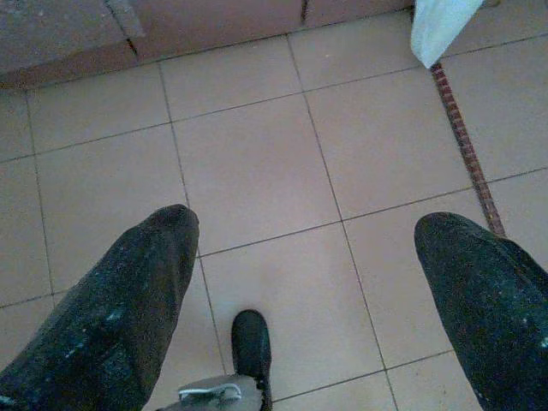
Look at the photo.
Question: What's the range from the camera to pixel (239, 118) (m)?
Answer: Somewhere near 0.739 m.

Question: is the camera less than 2 m away from pixel (315, 74)
Answer: Yes.

Question: Tell me the distance from the camera to pixel (266, 279). [m]
Answer: It's roughly 0.673 m from the lens.

Question: Seen from the camera, which is farther off, pixel (504, 188) or pixel (62, 29)?
Answer: pixel (504, 188)

